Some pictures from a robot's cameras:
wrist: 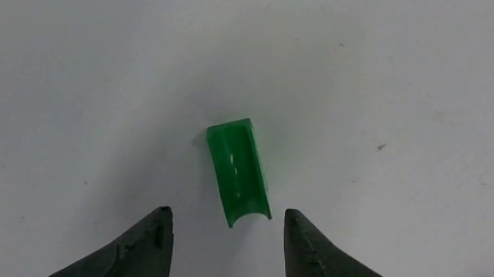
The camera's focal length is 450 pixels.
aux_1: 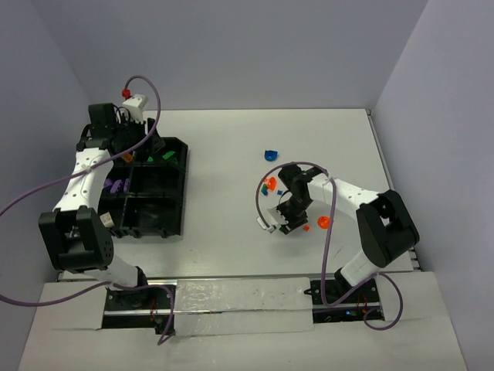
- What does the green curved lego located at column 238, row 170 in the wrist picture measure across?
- 0.016 m
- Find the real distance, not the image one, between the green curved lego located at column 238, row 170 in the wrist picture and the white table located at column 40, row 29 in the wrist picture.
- 0.080 m
